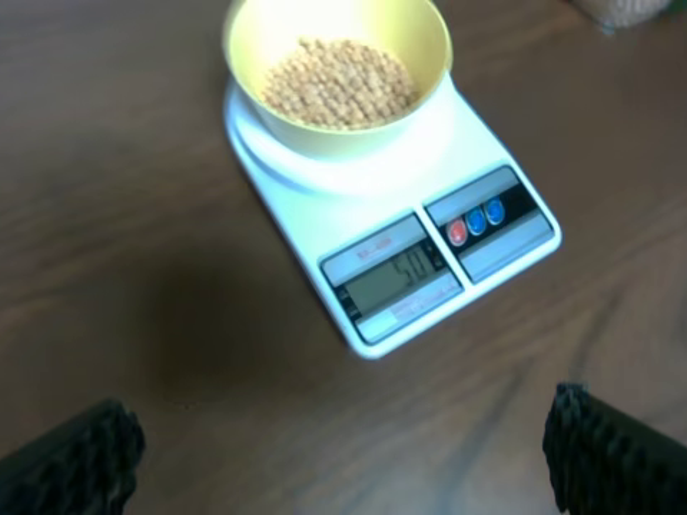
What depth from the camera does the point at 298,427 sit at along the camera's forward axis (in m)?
0.247

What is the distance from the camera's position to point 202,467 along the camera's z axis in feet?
0.775

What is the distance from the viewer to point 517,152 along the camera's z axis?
32.8cm

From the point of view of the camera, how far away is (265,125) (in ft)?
0.912

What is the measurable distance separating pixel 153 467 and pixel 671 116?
42.5 centimetres

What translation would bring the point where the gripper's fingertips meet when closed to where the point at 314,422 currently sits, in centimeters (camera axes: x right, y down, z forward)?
(-1.5, 5.4, 15.3)

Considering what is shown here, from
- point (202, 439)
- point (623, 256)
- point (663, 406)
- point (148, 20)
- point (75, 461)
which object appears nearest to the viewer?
point (75, 461)

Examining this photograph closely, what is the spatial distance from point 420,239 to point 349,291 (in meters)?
0.053

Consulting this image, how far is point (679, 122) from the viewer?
1.149 feet

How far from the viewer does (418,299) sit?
10.40 inches

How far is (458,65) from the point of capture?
0.358 meters

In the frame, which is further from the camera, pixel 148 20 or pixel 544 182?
pixel 148 20

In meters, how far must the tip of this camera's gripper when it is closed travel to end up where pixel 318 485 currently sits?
0.164

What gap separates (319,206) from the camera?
27.6cm

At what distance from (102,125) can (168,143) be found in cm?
4.9

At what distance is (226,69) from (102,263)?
0.167 metres

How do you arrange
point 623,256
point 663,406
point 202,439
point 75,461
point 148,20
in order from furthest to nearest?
point 148,20 > point 623,256 > point 663,406 > point 202,439 > point 75,461

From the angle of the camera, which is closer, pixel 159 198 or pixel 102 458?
pixel 102 458

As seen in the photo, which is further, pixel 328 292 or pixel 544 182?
pixel 544 182

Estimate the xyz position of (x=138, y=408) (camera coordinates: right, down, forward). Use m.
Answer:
(-0.109, 0.080, 0.245)

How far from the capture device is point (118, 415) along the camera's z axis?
9.1 centimetres

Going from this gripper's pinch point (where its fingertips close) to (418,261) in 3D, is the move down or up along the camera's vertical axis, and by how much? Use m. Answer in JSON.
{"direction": "up", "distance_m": 0.032}

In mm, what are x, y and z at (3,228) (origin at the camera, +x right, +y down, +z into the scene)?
(-207, -18, 281)

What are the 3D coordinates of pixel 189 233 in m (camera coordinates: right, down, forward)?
(-0.095, -0.015, 0.287)

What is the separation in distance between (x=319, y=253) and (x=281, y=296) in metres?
0.036

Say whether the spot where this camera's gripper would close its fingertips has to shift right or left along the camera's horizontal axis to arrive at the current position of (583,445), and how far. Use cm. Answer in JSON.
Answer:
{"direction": "right", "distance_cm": 4.2}

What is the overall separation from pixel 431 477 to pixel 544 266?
14.6 centimetres
